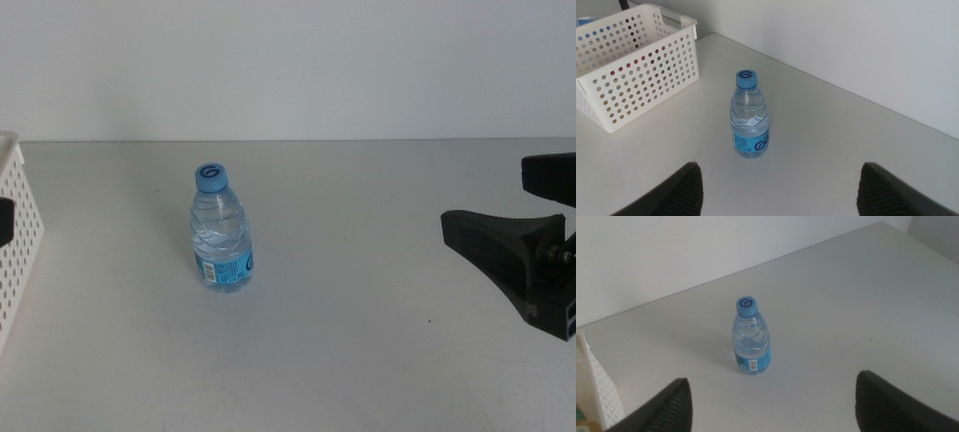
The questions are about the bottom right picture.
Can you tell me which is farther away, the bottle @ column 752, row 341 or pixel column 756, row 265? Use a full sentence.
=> Depth comparison of the bottle @ column 752, row 341 and pixel column 756, row 265: the farther is pixel column 756, row 265.
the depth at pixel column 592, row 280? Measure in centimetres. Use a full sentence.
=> Seen from the camera, pixel column 592, row 280 lies at a depth of 55.5 cm.
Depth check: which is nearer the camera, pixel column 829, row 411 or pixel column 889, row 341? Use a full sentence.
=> Comparing pixel column 829, row 411 and pixel column 889, row 341, the smaller distance from the camera belongs to pixel column 829, row 411.
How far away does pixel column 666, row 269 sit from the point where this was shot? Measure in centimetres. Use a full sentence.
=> The range from the camera to pixel column 666, row 269 is 61.4 cm.
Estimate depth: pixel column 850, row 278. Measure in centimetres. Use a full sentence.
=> The image puts pixel column 850, row 278 at a depth of 68.1 cm.
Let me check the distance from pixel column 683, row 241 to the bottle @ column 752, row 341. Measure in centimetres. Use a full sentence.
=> The straight-line distance between pixel column 683, row 241 and the bottle @ column 752, row 341 is 30.5 cm.
